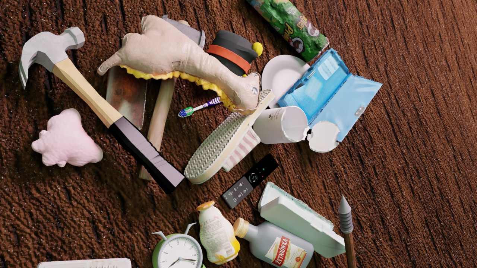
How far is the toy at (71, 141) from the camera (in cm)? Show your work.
Opposite edges: (63, 110), (95, 163)
Physical size parallel to the image plane ≈ 10.0 cm
Size in the image = √((95 − 63)² + (163 − 110)²) = 62 px
Focal length ≈ 340 px
Distance = focal length × physical size / size in the image = 340 × 10.0 / 62 = 54.8 cm
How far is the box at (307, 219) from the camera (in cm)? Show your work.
Opposite edges: (261, 196), (345, 250)
Physical size parallel to the image plane ≈ 21.1 cm
Size in the image = √((345 − 261)² + (250 − 196)²) = 100 px
Distance = focal length × physical size / size in the image = 340 × 21.1 / 100 = 71.7 cm
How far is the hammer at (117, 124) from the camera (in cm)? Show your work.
Opposite edges: (53, 34), (165, 191)
Physical size parallel to the image plane ≈ 32.1 cm
Size in the image = √((165 − 53)² + (191 − 34)²) = 193 px
Distance = focal length × physical size / size in the image = 340 × 32.1 / 193 = 56.5 cm
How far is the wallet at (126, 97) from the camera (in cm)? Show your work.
Opposite edges: (111, 67), (140, 129)
Physical size parallel to the image plane ≈ 12.5 cm
Size in the image = √((140 − 111)² + (129 − 67)²) = 68 px
Distance = focal length × physical size / size in the image = 340 × 12.5 / 68 = 62.5 cm
